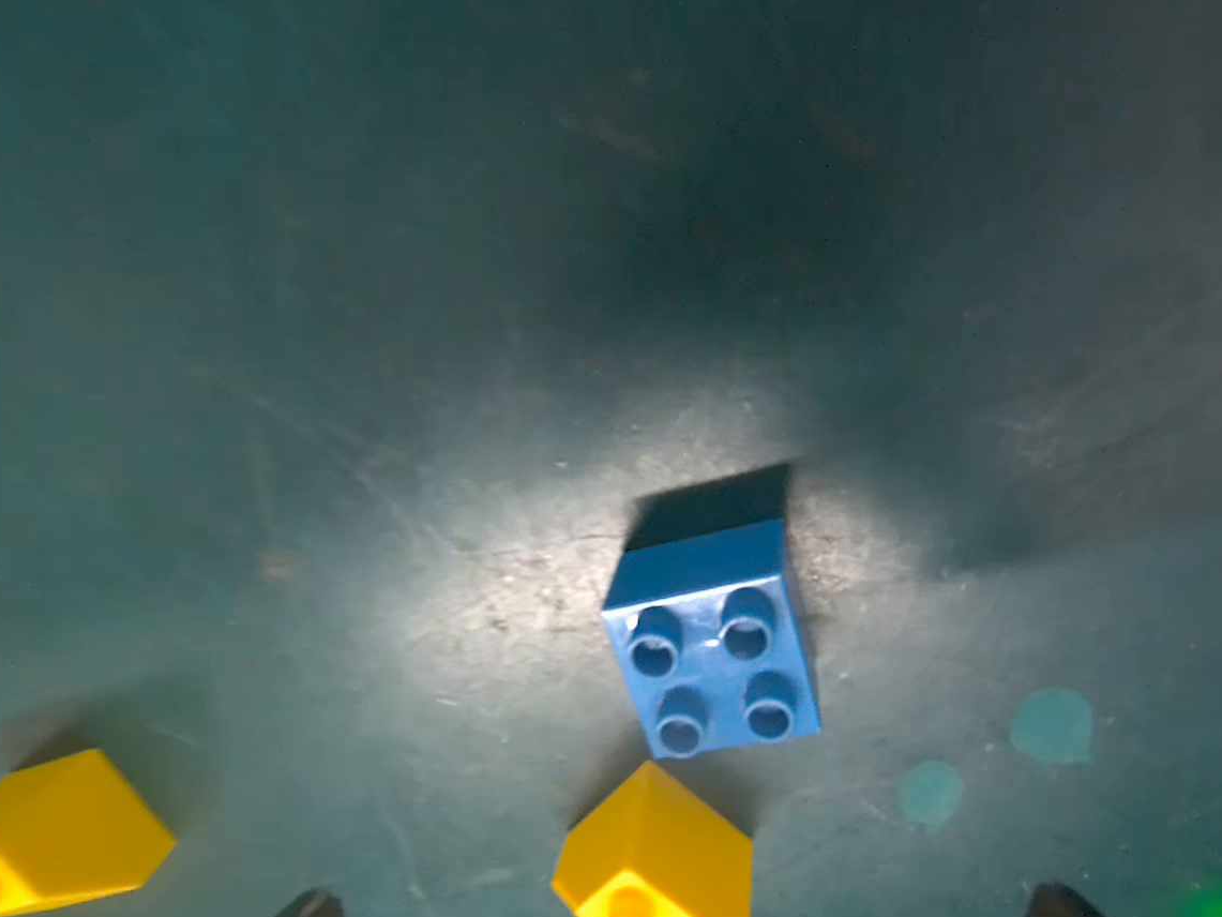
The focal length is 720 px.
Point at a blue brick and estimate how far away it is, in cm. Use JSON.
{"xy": [711, 634], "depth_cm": 12.4}
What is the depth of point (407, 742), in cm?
16.8
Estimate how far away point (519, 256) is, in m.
0.120
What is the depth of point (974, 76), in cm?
10.3
